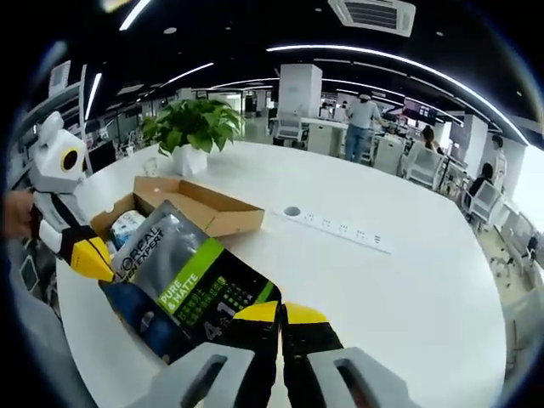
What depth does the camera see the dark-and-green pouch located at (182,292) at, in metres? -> Roughly 0.118 m from the viewpoint.
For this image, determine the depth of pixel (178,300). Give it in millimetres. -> Estimated at 114 mm.
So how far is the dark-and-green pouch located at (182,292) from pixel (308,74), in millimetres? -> They're about 5671 mm apart.
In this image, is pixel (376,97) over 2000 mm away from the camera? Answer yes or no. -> Yes
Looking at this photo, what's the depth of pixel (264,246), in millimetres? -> I'd estimate 338 mm.
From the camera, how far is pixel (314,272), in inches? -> It's roughly 11.4 in from the lens.
